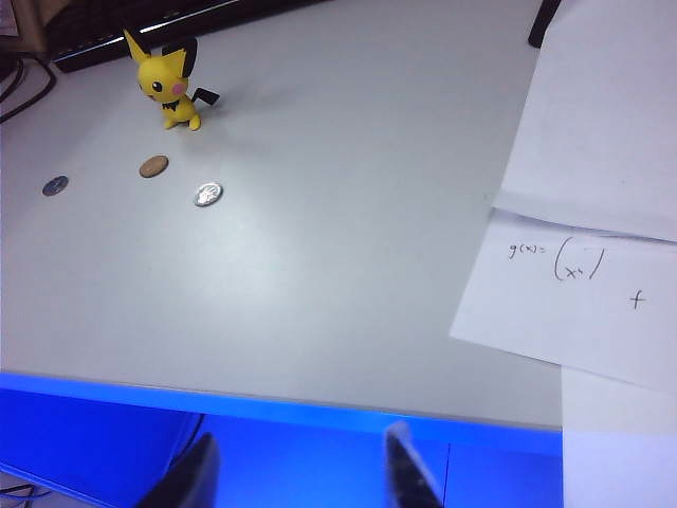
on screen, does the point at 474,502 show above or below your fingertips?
below

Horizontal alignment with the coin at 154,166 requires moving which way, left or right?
left

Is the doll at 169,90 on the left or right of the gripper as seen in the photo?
left

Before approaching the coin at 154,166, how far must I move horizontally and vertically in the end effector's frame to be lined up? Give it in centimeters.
left 12.3, down 3.8

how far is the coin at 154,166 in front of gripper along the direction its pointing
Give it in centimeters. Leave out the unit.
24.1

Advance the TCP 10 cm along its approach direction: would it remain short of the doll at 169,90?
yes

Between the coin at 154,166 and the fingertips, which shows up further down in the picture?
the fingertips

